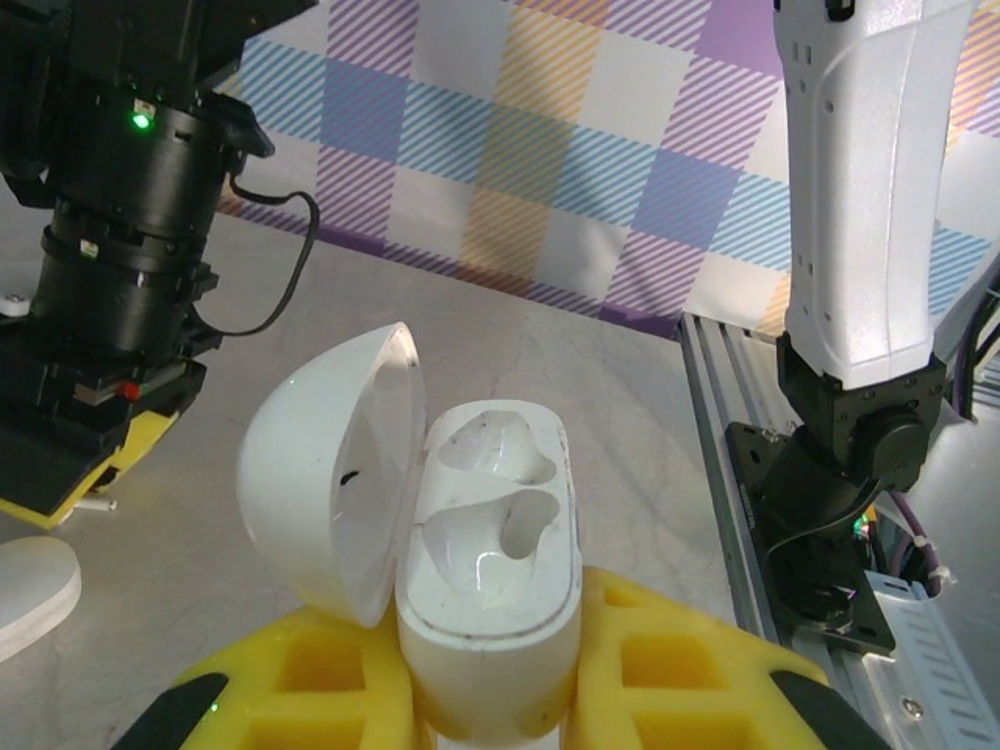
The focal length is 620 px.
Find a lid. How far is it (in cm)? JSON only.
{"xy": [328, 475], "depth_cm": 5.9}
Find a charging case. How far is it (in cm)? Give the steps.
Location: (363, 503)
Edge pixels: (293, 375), (577, 652)
Apparent size = sqrt((577 - 293)^2 + (652 - 375)^2) = 397 px
Physical size: about 4.4 cm
Distance from the camera = focal length * physical size / apparent size = 620 * 4.4 / 397 = 6.9 cm
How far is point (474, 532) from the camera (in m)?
0.071
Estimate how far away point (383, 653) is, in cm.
6.5
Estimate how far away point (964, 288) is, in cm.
63.5
